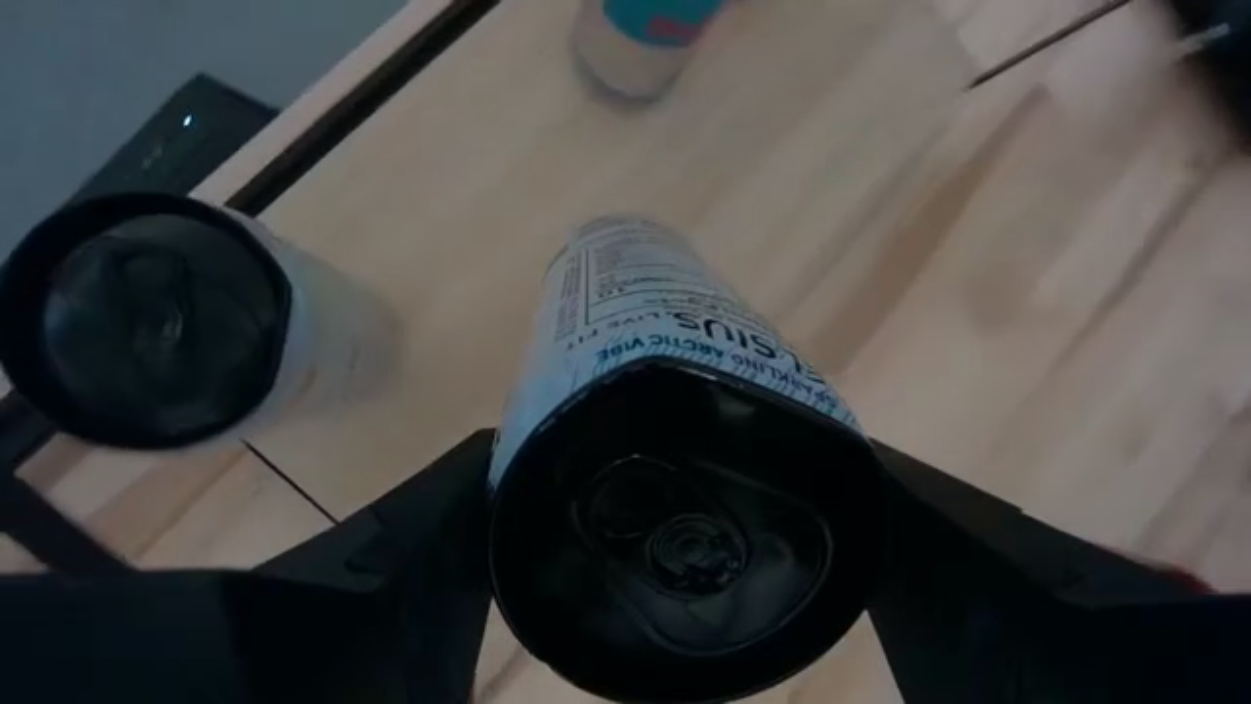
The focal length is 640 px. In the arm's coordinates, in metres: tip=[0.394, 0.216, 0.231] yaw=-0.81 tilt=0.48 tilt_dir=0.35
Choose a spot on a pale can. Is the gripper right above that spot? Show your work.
Pale can: at (673, 372)
Where the gripper would land: (688, 468)
Error right in the picture ≈ -0.011 m
Error up in the picture ≈ 0.015 m
Picture right, in the arm's axes = (cos(yaw), sin(yaw)) = (cos(-0.81), sin(-0.81)) = (0.689, -0.724)
Picture up, in the arm's axes = (-sin(yaw), cos(yaw)) = (0.724, 0.689)
Move = error right × picture right + error up × picture up = -0.011 × (0.689, -0.724) + 0.015 × (0.724, 0.689) = (0.003, 0.018) m
New position = tip + move = (0.394, 0.216) + (0.003, 0.018) = (0.397, 0.234) m
Distance to move = √(0.003² + 0.018²) = 0.018 m
Lined up (within 0.02 m)? 0.018 < 0.02, so yes
